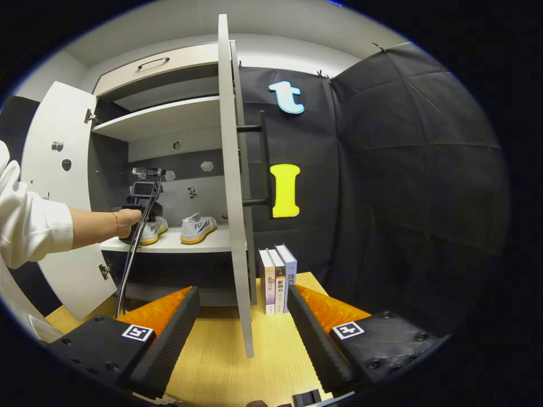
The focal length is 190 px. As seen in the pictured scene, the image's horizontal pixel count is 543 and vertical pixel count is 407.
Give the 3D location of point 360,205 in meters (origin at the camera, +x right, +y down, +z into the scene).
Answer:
(0.470, 0.009, 0.869)

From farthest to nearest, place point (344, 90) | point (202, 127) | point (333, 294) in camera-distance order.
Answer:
1. point (333, 294)
2. point (344, 90)
3. point (202, 127)

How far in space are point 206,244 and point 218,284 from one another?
0.200 metres

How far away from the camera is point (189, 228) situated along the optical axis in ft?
1.468

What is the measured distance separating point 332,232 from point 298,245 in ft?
0.765

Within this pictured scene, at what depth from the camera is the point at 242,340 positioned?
15.38 inches

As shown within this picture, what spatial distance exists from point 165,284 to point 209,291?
17.5 centimetres

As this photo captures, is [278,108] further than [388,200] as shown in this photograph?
Yes

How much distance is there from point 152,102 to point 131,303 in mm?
965

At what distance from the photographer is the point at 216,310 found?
536 millimetres

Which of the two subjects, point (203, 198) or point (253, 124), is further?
point (253, 124)

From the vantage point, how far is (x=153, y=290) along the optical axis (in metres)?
0.440

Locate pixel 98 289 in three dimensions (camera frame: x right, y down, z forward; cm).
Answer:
(-51.1, 30.5, 29.5)

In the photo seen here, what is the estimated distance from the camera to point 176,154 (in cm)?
63.4

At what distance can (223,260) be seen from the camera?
71.5 cm

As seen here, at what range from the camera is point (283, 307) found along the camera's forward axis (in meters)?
0.536

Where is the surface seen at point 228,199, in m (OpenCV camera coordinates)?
(-0.041, -0.004, 0.169)

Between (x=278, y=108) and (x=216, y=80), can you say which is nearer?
(x=216, y=80)

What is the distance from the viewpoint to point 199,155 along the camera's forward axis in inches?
25.67

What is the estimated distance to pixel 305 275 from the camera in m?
0.860

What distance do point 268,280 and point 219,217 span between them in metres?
0.338

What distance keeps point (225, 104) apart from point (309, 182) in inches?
33.69

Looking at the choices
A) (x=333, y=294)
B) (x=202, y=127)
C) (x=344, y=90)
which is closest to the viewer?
(x=202, y=127)
